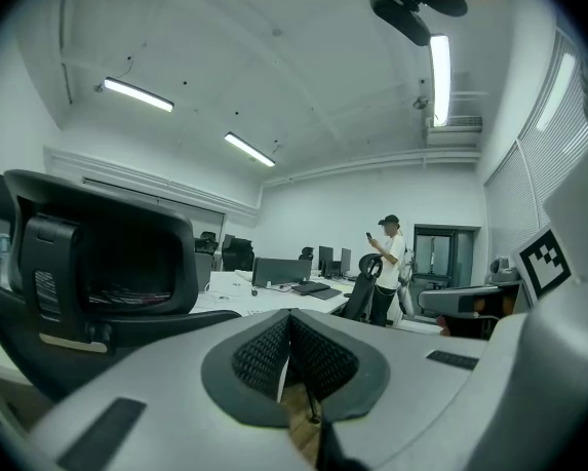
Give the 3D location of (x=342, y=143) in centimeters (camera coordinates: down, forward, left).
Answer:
(-186.7, 281.4, -99.0)

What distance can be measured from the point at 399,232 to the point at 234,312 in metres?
2.148

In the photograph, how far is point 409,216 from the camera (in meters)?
2.366

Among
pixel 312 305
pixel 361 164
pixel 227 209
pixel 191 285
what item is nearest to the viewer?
pixel 191 285

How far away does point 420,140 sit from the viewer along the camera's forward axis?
2244mm

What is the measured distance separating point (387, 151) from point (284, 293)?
127.44 inches

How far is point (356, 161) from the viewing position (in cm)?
269.2

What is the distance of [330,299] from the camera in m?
1.200

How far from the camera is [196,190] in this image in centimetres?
294.8

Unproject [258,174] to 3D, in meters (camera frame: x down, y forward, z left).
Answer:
(-1.780, 4.300, 1.044)

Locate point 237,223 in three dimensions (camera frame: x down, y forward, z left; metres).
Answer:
(-0.358, 4.338, 1.640)

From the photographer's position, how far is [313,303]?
1057mm

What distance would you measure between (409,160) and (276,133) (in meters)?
2.588

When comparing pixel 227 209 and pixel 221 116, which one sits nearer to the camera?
pixel 221 116

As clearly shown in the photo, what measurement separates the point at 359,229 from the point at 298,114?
7.935 feet

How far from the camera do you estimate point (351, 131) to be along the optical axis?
2573 mm

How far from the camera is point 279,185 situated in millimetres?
4356

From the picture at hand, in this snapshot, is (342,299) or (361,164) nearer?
(342,299)

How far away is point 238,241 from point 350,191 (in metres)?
2.425

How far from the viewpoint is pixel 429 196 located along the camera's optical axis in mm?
2196

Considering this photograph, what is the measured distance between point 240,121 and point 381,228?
3.370 m

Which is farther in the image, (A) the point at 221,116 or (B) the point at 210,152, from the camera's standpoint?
(B) the point at 210,152

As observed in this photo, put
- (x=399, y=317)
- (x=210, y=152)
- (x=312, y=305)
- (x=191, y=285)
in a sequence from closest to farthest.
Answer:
(x=191, y=285)
(x=312, y=305)
(x=399, y=317)
(x=210, y=152)
